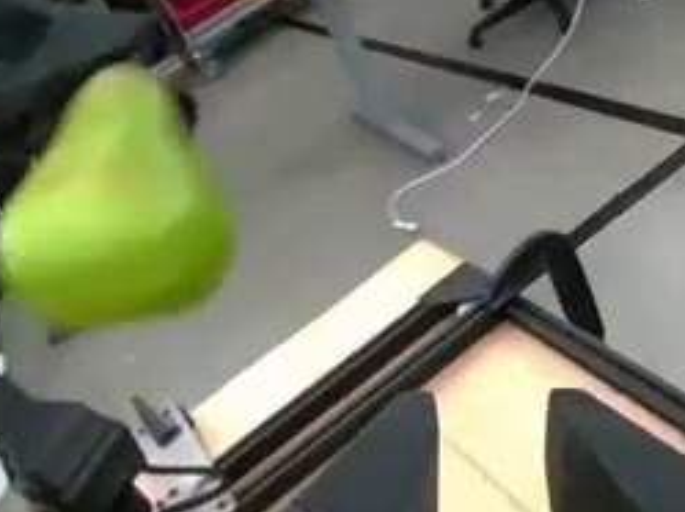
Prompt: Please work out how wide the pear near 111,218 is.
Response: 7.3 cm

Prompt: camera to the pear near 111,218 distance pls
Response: 27.6 cm

